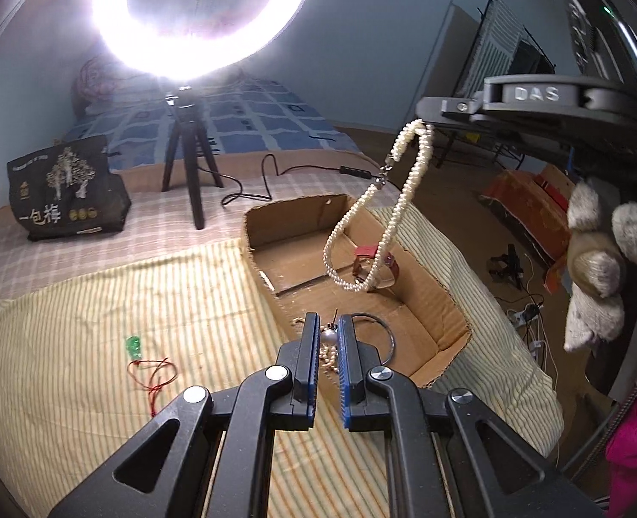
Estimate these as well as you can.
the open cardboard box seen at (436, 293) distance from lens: 29.0 centimeters
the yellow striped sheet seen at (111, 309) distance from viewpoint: 23.2 centimeters
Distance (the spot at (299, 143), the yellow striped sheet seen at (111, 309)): 58.0 centimeters
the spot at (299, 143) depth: 64.4 centimeters
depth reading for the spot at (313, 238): 37.5 centimeters
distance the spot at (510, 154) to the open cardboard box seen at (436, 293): 288.9 centimeters
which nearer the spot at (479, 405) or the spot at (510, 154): The spot at (479, 405)
